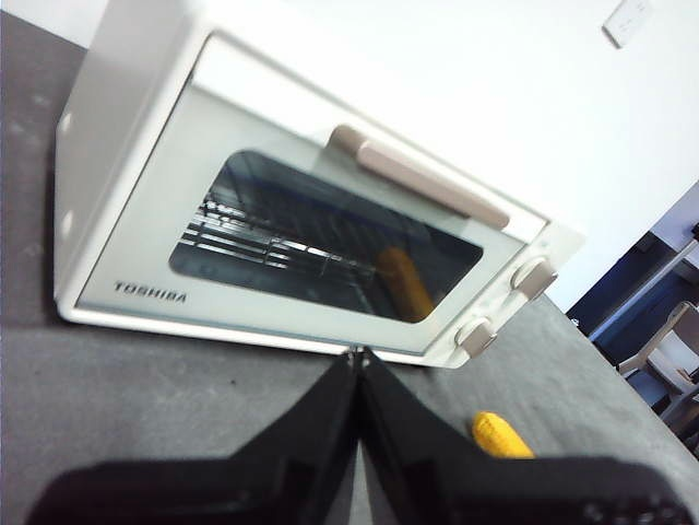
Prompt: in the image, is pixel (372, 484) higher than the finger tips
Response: No.

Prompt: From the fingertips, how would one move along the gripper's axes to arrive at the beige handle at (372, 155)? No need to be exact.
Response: Right: 1 cm, up: 4 cm and forward: 14 cm.

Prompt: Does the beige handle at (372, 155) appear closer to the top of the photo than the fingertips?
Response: Yes.

